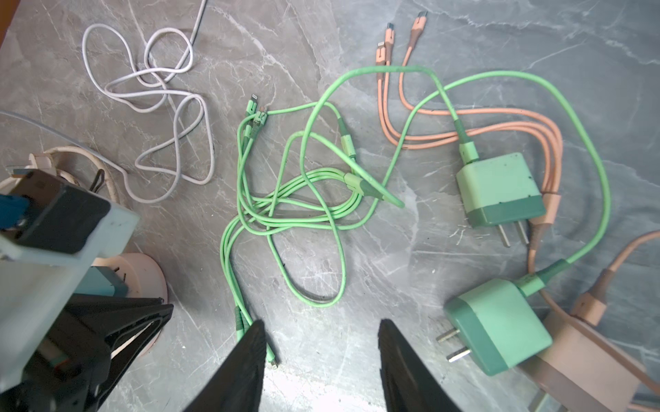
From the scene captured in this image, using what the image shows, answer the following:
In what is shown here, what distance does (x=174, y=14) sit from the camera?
32.3 centimetres

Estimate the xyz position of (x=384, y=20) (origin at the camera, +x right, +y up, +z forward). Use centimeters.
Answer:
(6.6, 17.5, 24.2)

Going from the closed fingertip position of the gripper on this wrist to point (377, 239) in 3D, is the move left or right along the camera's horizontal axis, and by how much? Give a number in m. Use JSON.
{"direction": "right", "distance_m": 0.050}

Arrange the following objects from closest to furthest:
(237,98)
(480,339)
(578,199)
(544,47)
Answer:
(480,339) → (578,199) → (544,47) → (237,98)

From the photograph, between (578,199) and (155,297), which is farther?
(155,297)

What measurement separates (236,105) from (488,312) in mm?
293

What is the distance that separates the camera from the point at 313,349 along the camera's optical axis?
0.650ft

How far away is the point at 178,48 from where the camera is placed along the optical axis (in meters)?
0.308

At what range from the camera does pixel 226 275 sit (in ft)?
0.742

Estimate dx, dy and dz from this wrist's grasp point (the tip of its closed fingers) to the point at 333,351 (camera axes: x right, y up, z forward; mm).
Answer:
(11, -69, 100)

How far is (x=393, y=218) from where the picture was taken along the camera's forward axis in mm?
203

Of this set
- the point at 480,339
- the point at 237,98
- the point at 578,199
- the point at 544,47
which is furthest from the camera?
the point at 237,98

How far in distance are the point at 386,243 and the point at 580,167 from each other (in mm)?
157

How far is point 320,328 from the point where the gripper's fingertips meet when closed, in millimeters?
119

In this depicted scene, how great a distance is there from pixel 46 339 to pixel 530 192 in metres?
0.306

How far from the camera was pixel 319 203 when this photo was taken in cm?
22.2

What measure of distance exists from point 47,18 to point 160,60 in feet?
0.986

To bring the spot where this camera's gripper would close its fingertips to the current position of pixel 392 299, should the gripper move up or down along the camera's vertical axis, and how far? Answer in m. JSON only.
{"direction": "down", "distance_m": 0.028}

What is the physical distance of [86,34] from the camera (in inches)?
11.71

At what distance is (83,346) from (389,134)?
25.3 cm

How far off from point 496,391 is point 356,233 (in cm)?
14.3

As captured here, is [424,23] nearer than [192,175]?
Yes

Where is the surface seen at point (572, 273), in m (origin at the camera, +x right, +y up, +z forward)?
(0.181, -0.050, 0.167)

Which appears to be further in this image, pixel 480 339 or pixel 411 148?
pixel 411 148

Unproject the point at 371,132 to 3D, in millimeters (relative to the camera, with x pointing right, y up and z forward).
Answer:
(48, 60, 222)

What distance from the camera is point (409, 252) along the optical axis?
195 millimetres

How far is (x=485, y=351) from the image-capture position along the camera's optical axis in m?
0.149
